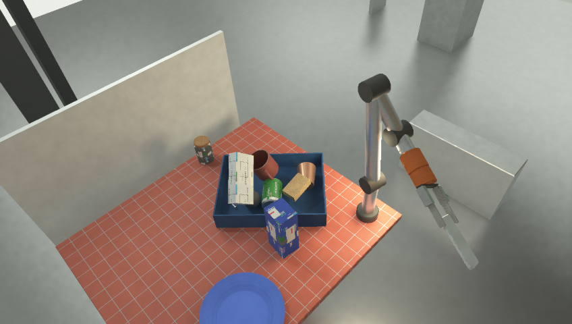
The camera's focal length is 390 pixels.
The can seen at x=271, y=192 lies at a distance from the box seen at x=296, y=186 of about 0.1 meters.
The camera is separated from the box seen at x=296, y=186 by 1.4 meters.
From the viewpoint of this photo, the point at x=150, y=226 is 1.5 meters away.
